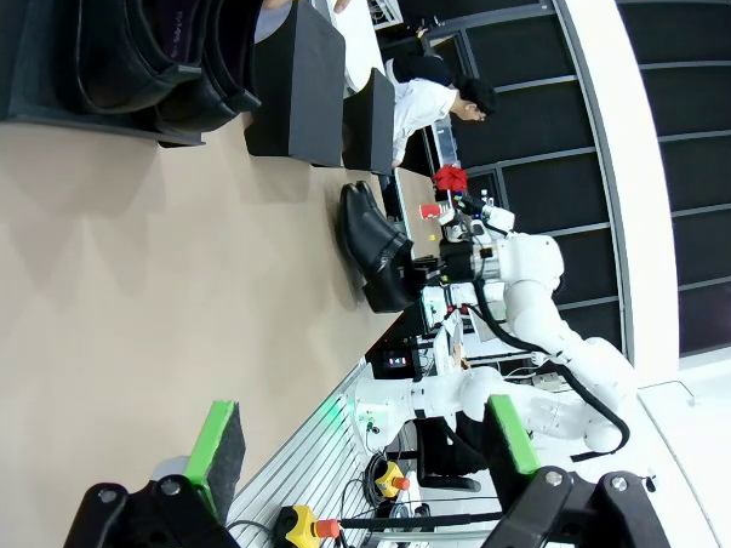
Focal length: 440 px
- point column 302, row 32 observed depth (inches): 22
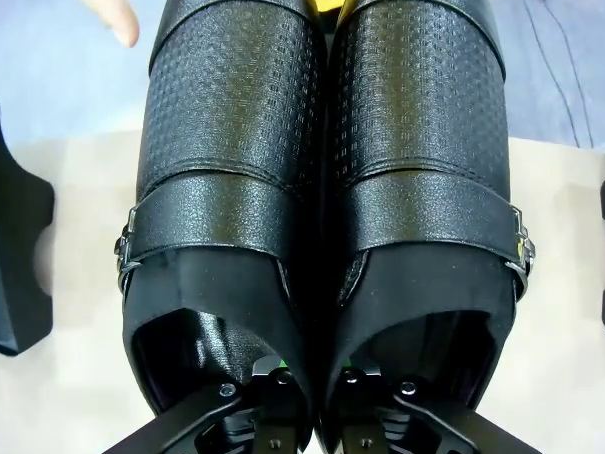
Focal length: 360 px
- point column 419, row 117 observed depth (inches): 4
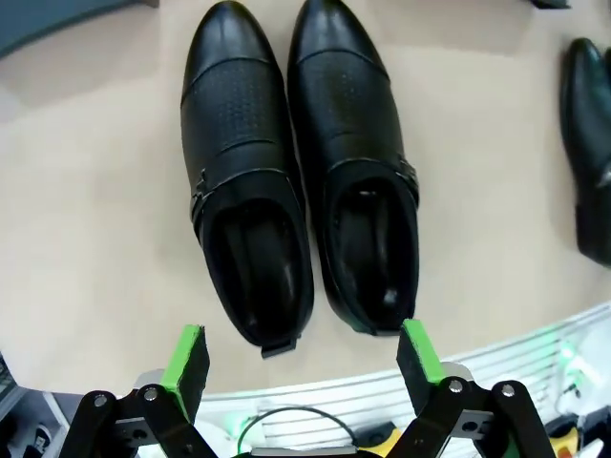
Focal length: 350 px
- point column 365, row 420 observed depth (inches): 20
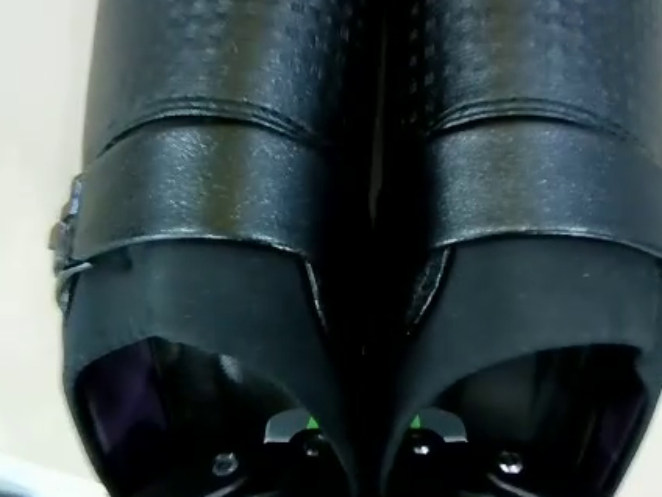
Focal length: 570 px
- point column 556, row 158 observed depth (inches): 4
